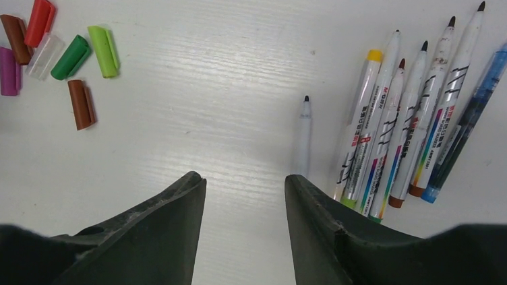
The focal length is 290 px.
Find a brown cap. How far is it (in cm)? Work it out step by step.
Location: (85, 116)
Edges: (77, 80), (86, 126)
Size in pixels = √((86 - 77)² + (126 - 80)²) = 47 px
Physical size ≈ 3.9 cm
Depth = focal length × physical size / size in pixels = 290 × 3.9 / 47 = 24.1 cm
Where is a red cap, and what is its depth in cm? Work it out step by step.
Location: (43, 8)
Edges: (34, 46), (46, 0)
Size in pixels = √((46 - 34)² + (46 - 0)²) = 48 px
Physical size ≈ 3.9 cm
Depth = focal length × physical size / size in pixels = 290 × 3.9 / 48 = 23.6 cm
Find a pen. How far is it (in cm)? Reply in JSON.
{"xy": [501, 57], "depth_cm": 18.7}
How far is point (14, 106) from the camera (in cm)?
26.3
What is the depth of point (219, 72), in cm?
22.6
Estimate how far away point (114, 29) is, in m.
0.235
